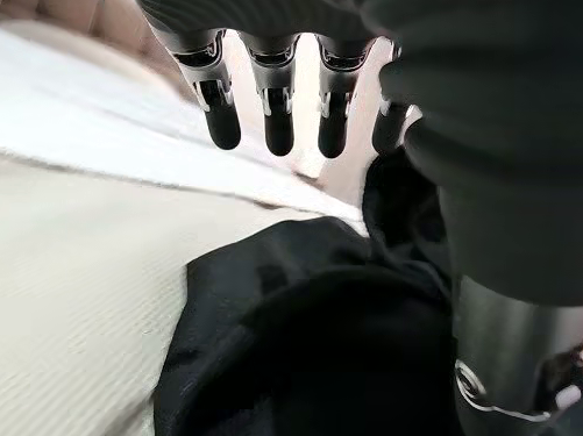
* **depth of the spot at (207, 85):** 13.9 centimeters.
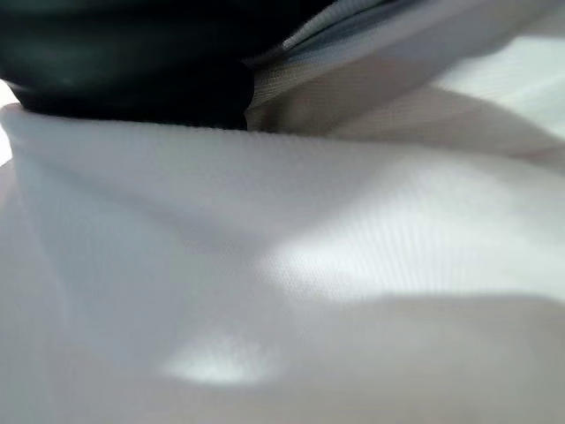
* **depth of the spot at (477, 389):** 8.7 centimeters.
